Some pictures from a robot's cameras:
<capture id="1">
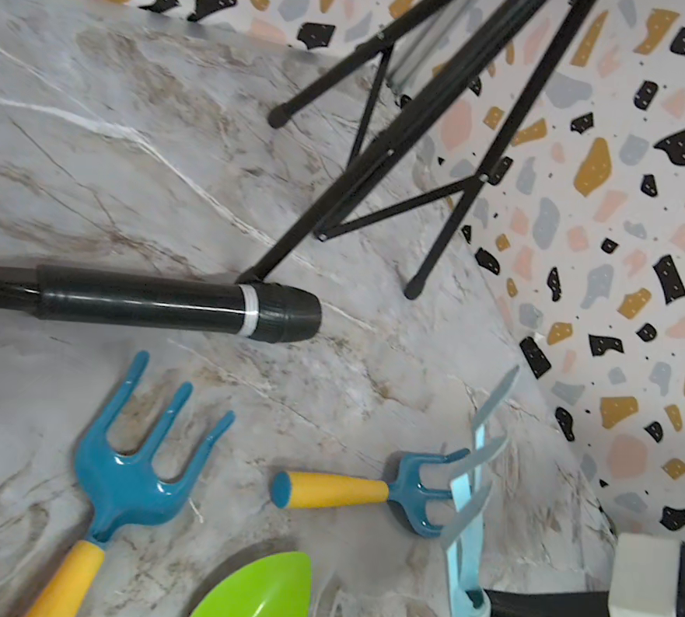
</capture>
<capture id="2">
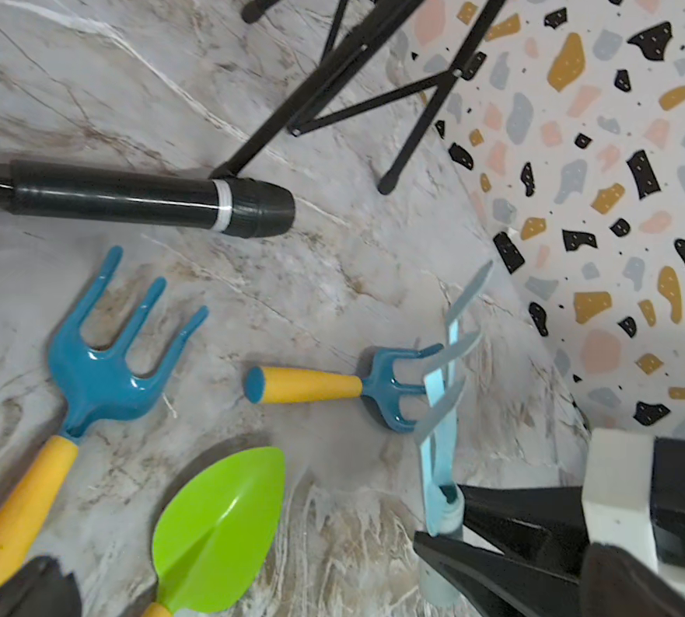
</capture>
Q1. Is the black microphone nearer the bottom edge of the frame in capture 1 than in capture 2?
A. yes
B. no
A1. A

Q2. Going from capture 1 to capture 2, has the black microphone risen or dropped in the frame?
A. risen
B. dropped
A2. A

